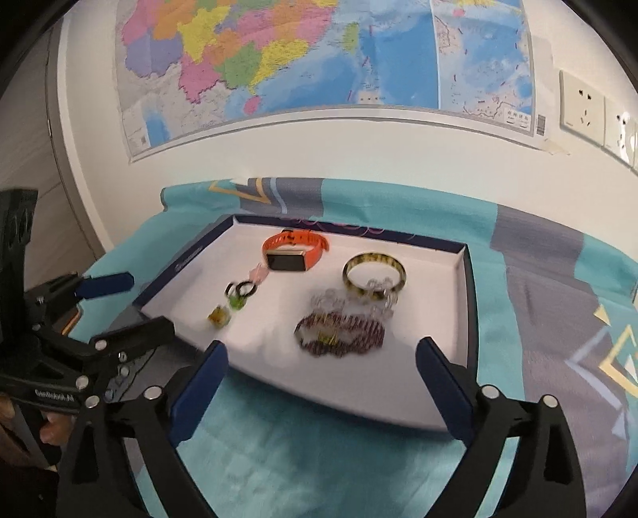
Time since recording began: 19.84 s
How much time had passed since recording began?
19.84 seconds had passed since recording began.

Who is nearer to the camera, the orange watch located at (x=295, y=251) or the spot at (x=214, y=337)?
the spot at (x=214, y=337)

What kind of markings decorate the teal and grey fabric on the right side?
It has yellow and pale triangle shapes and lines on it.

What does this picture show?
Black gripper jaws reach toward a white, dark-rimmed tray holding a wristband and several pieces of jewellery.

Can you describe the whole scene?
A shallow white tray with a dark rim sits on teal and grey fabric, holding an orange-banded wrist device, bracelets and other small items. Black gripper parts with dark blue pads frame the view. Behind it, a colourful map hangs on a white wall beside some power sockets.

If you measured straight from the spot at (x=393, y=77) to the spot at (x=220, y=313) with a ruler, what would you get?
roughly 33.6 cm

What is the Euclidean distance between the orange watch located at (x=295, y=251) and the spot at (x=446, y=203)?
roughly 20.9 cm

